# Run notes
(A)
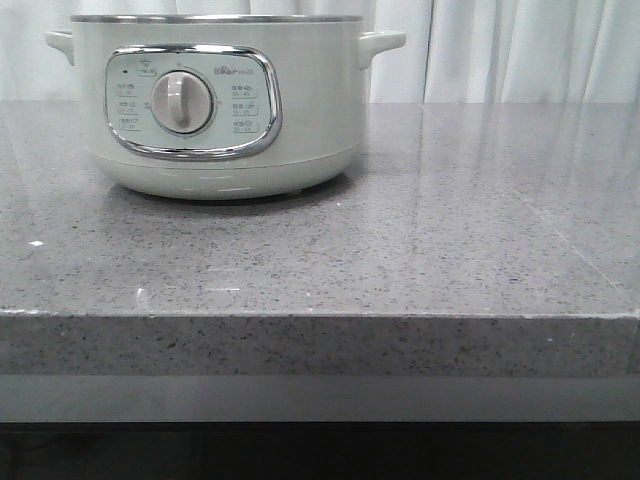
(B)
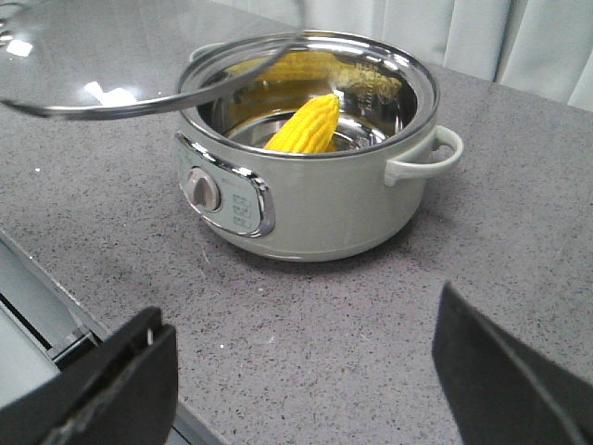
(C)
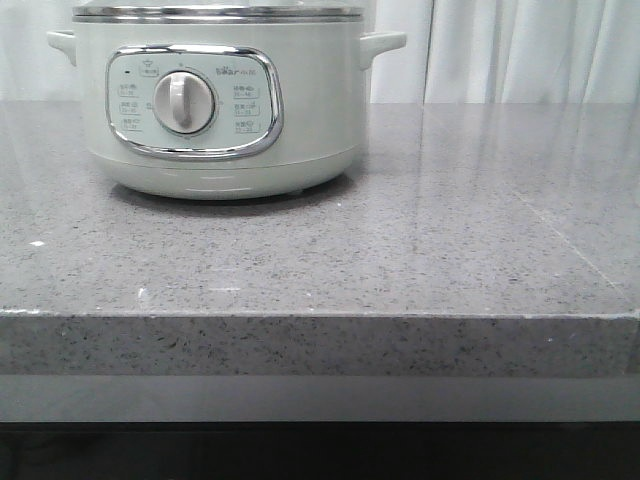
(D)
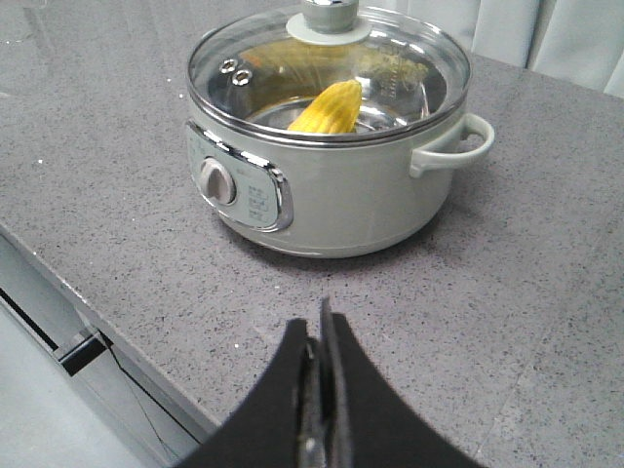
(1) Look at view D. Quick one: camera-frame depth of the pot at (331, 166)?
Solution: 34 cm
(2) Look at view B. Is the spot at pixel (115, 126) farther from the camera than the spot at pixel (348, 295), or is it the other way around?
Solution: The spot at pixel (115, 126)
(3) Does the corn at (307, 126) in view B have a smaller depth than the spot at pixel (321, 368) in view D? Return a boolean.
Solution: False
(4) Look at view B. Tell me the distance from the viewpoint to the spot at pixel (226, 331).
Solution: 38 cm
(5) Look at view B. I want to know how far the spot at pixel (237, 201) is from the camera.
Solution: 37 cm
